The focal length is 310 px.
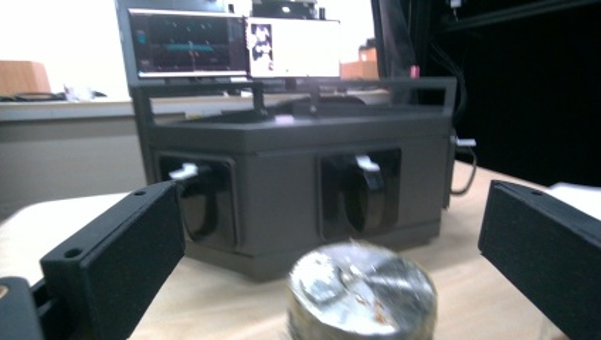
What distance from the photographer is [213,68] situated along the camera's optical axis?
1.789 meters

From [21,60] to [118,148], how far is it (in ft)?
8.978

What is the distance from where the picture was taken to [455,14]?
140.2 centimetres

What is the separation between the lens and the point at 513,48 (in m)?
1.267

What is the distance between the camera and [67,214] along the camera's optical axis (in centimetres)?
35.7

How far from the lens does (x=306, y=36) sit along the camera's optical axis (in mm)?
1886

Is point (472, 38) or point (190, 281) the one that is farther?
point (472, 38)

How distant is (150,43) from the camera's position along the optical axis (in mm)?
1663

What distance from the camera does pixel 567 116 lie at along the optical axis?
1.104 m

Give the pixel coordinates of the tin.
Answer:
(362, 293)

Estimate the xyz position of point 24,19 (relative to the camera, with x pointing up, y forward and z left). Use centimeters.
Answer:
(151.1, 306.6, 274.6)

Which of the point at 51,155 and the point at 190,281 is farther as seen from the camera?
the point at 51,155

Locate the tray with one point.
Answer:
[284,142]

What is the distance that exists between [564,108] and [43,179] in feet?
7.108

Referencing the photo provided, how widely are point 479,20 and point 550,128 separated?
52.4 cm

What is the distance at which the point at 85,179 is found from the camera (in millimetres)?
1453

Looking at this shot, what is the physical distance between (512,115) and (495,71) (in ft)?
0.704

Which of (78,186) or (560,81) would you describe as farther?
(78,186)

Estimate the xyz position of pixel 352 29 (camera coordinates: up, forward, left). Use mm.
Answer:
(972, 2111, -365)
